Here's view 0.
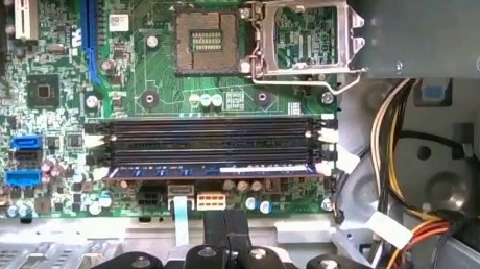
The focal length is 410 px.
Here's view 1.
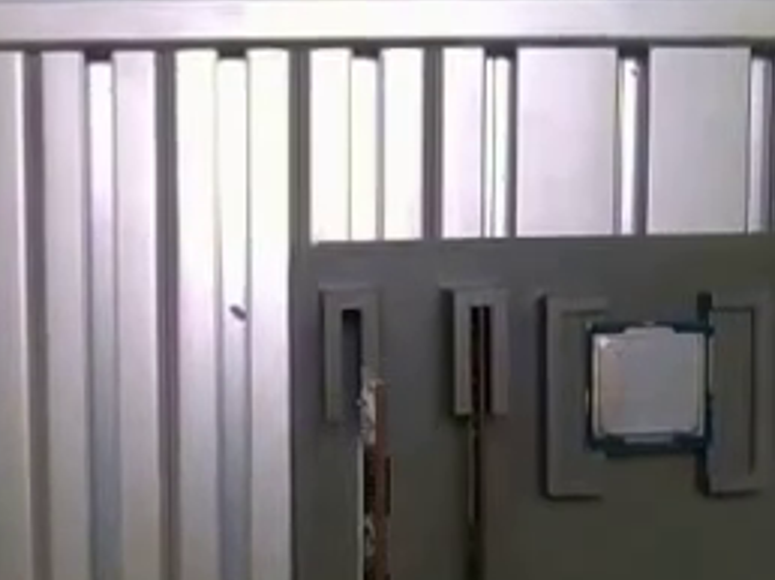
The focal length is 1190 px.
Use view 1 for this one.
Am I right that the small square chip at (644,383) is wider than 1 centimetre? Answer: yep
